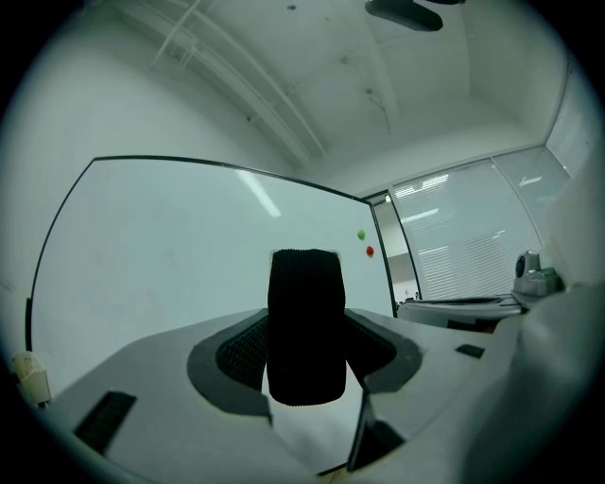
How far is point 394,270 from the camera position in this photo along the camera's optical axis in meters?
1.496

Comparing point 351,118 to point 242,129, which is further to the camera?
point 351,118

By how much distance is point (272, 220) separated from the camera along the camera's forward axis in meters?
0.351

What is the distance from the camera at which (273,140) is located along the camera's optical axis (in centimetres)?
195.0

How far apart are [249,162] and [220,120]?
23.43 inches

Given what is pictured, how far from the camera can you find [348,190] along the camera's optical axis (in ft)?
5.519

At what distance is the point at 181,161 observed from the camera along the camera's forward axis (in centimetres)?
31.6

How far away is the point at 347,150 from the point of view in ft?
6.193

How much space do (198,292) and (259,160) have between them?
1921 millimetres

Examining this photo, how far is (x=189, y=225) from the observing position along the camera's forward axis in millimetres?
265

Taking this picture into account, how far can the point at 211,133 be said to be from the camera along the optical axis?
106.8 centimetres

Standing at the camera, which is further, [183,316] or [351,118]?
[351,118]

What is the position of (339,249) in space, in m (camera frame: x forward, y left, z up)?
(0.393, -0.098, -0.022)

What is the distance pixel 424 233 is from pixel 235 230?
143.2cm

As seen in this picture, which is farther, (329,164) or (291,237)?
(329,164)

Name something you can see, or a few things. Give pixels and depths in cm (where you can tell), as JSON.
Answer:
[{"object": "eraser", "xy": [305, 325], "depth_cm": 8.1}, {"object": "whiteboard", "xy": [170, 254]}]

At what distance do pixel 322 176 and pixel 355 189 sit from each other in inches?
24.50

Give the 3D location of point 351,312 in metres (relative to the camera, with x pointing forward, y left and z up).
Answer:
(0.085, -0.030, -0.047)
